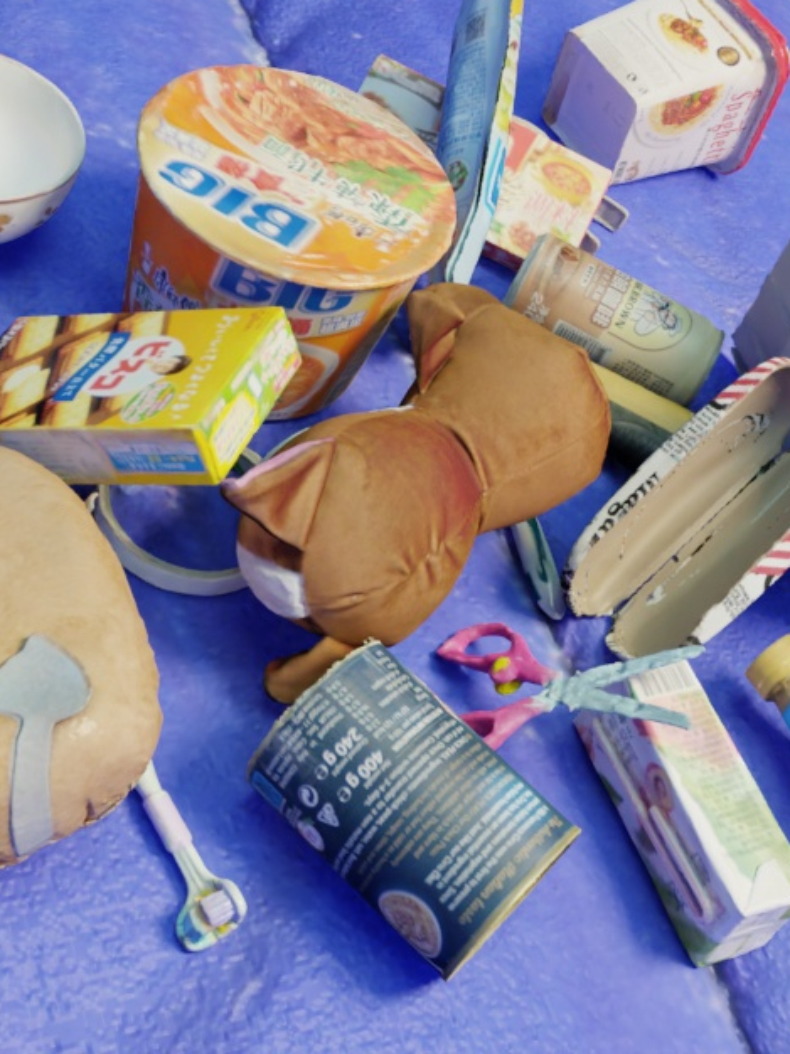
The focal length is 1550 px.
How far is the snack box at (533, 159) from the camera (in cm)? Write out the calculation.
Edges: (368, 71), (619, 229)
Actual size ≈ 17.1 cm
Size in pixels = √((619 - 368)² + (229 - 71)²) = 297 px
Depth = focal length · actual size / size in pixels = 1550 · 17.1 / 297 = 89.2 cm
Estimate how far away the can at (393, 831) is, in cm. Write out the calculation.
Edges: (293, 701), (515, 909)
Actual size ≈ 11.7 cm
Size in pixels = √((515 - 293)² + (909 - 701)²) = 304 px
Depth = focal length · actual size / size in pixels = 1550 · 11.7 / 304 = 59.7 cm
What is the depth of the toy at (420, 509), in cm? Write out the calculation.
Edges: (263, 686), (606, 397)
Actual size ≈ 19.3 cm
Size in pixels = √((606 - 263)² + (686 - 397)²) = 449 px
Depth = focal length · actual size / size in pixels = 1550 · 19.3 / 449 = 66.6 cm
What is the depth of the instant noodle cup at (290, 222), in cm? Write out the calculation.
Edges: (140, 112), (402, 305)
Actual size ≈ 15.5 cm
Size in pixels = √((402 - 140)² + (305 - 112)²) = 325 px
Depth = focal length · actual size / size in pixels = 1550 · 15.5 / 325 = 73.9 cm
